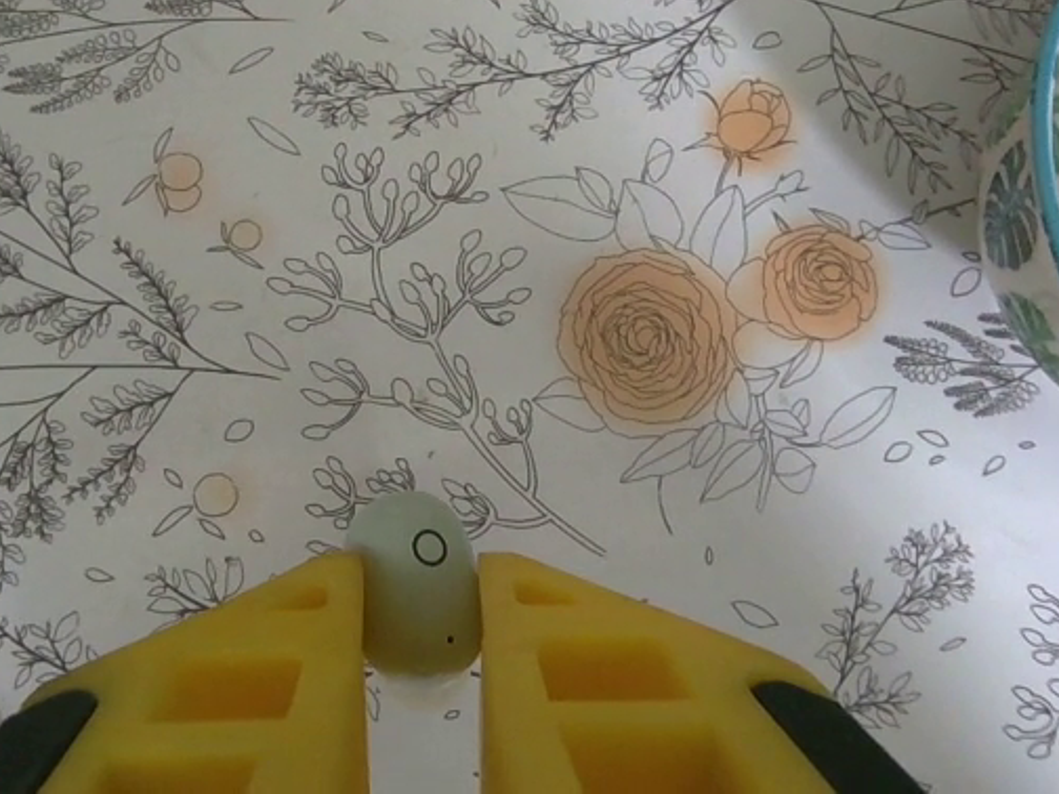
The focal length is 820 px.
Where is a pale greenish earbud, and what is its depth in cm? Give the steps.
Position in the image: (421, 584)
Endpoints: (399, 495), (431, 674)
Size in pixels = √((431 − 399)² + (674 − 495)²) = 182 px
True size ≈ 2.0 cm
Distance = focal length × true size / size in pixels = 820 × 2.0 / 182 = 9.0 cm
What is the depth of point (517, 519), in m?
0.170
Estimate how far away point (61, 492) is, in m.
0.167
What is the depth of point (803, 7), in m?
0.192
